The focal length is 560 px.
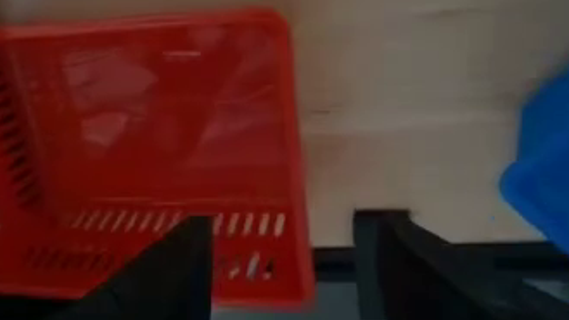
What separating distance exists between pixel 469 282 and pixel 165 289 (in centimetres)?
4.1

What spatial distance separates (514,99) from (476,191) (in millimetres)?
44

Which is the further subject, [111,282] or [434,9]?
[434,9]

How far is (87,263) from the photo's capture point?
250mm

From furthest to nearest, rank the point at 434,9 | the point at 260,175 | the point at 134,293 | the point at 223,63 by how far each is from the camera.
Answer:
the point at 260,175, the point at 223,63, the point at 434,9, the point at 134,293

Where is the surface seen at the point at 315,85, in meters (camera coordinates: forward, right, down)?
(0.238, 0.013, -0.032)

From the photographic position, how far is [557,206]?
0.663 ft

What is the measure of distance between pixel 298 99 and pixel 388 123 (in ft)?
0.13

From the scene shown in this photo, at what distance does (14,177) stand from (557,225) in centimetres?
23.0

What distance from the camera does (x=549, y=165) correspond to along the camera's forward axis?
18.0 centimetres

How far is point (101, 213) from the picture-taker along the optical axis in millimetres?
279

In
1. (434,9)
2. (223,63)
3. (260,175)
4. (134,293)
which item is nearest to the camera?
(134,293)

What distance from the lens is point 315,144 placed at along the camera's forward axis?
0.25m

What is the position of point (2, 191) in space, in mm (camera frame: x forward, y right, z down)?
(256, -133, 15)

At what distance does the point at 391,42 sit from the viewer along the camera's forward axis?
8.83 inches

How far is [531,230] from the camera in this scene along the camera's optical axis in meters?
0.25

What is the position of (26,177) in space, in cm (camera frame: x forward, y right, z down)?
(26.6, -12.6, 0.9)

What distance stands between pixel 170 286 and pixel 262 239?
0.17 m

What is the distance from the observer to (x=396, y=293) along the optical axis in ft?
0.31

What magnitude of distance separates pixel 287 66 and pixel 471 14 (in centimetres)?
7.7

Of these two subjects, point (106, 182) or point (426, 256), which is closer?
point (426, 256)

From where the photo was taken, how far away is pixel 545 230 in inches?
7.28

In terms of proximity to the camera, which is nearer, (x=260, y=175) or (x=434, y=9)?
(x=434, y=9)
